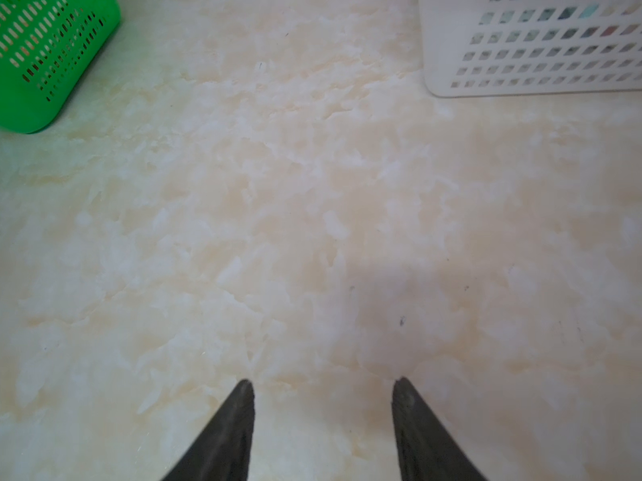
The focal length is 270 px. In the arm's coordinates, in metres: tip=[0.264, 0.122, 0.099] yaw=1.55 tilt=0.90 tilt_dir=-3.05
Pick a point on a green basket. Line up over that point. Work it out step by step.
Green basket: pixel (16, 49)
Where the gripper would land: (338, 384)
Error right in the picture ≈ -0.266 m
Error up in the picture ≈ 0.252 m
Picture right, in the arm's axes = (cos(yaw), sin(yaw)) = (cos(1.55), sin(1.55)) = (0.021, 1.000)
Picture up, in the arm's axes = (-sin(yaw), cos(yaw)) = (-1.000, 0.021)
Move = error right · picture right + error up · picture up = -0.266 · (0.021, 1.000) + 0.252 · (-1.000, 0.021) = (-0.258, -0.261) m
Target = tip + move = (0.264, 0.122) + (-0.258, -0.261) = (0.006, -0.139) m
Distance to move = √((-0.258)² + (-0.261)²) = 0.367 m
Lined up before moving (within 0.02 m)? 0.367 ≥ 0.02, so no
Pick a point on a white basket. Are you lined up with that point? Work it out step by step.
White basket: pixel (498, 47)
Where the gripper would land: (338, 384)
Error right in the picture ≈ 0.117 m
Error up in the picture ≈ 0.186 m
Picture right, in the arm's axes = (cos(yaw), sin(yaw)) = (cos(1.55), sin(1.55)) = (0.021, 1.000)
Picture up, in the arm's axes = (-sin(yaw), cos(yaw)) = (-1.000, 0.021)
Move = error right · picture right + error up · picture up = 0.117 · (0.021, 1.000) + 0.186 · (-1.000, 0.021) = (-0.184, 0.121) m
Target = tip + move = (0.264, 0.122) + (-0.184, 0.121) = (0.080, 0.243) m
Distance to move = √((-0.184)² + 0.121²) = 0.220 m
Lined up (within 0.02 m)? 0.220 ≥ 0.02, so no
